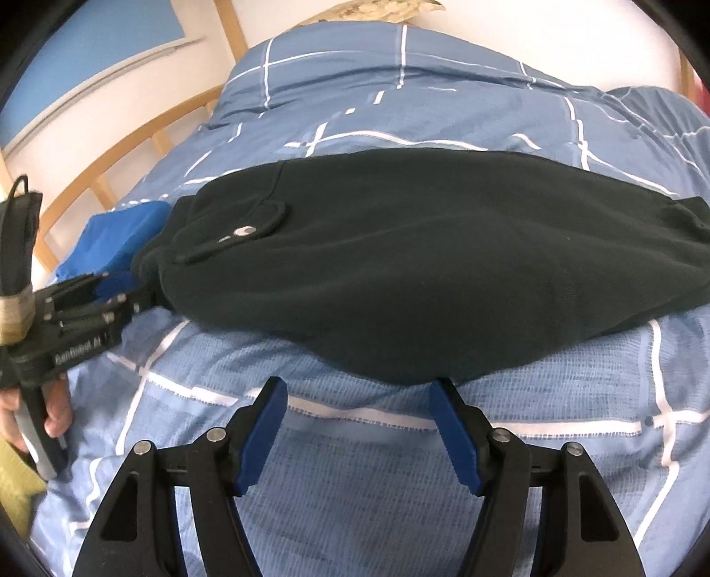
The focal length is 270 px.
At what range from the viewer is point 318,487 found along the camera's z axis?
0.098m

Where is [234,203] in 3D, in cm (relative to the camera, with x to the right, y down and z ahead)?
(-10.1, -8.4, 19.7)

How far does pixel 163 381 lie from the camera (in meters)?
0.142

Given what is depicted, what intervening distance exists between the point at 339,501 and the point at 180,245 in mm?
184

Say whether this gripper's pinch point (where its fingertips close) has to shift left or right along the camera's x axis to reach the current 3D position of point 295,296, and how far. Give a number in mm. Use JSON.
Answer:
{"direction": "left", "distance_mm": 30}

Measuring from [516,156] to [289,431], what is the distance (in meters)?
0.251

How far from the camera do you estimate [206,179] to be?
1.086 ft

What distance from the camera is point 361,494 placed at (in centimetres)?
9.3

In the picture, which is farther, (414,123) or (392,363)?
(414,123)

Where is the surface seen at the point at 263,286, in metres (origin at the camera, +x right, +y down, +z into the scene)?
(-0.049, -0.010, 0.136)

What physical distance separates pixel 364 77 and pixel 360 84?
0.021 m

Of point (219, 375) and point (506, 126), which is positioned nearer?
point (219, 375)

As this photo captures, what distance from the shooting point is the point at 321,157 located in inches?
8.01

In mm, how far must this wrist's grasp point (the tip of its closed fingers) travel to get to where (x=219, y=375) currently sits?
82

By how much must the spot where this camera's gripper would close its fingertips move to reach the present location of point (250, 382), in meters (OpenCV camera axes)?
(-0.059, 0.004, 0.006)

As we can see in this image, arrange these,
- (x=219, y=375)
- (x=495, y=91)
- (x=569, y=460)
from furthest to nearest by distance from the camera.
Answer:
(x=495, y=91) > (x=219, y=375) > (x=569, y=460)

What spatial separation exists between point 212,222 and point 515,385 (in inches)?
8.72

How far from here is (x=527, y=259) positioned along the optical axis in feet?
0.374

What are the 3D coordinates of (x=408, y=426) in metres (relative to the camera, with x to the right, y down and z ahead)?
(0.021, 0.052, 0.108)

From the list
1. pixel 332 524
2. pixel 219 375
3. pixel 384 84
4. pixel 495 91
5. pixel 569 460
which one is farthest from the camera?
pixel 384 84

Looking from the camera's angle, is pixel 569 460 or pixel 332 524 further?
pixel 332 524

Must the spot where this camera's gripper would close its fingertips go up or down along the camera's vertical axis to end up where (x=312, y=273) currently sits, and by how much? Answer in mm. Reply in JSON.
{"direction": "up", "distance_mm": 52}

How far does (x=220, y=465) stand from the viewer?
0.062 m

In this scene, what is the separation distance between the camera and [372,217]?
0.164m

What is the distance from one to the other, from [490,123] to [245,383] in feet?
1.137

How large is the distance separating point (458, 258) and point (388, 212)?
67 mm

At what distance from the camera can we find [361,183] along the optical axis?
0.637 ft
